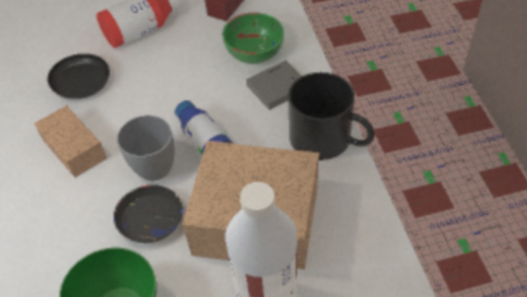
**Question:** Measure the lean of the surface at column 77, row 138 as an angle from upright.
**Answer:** About 90°

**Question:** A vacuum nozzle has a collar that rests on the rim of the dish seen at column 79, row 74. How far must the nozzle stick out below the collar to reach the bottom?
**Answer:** About 1.3cm

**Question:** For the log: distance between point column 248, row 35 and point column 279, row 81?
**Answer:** About 12.5cm

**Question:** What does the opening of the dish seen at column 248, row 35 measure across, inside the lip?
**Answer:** About 8.7cm

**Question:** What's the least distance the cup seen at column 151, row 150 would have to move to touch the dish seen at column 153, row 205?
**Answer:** About 1.1cm

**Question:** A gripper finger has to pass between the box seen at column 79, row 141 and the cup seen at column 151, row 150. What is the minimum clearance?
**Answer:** About 3.4cm

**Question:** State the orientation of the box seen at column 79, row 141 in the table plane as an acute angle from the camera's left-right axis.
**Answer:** About 51°

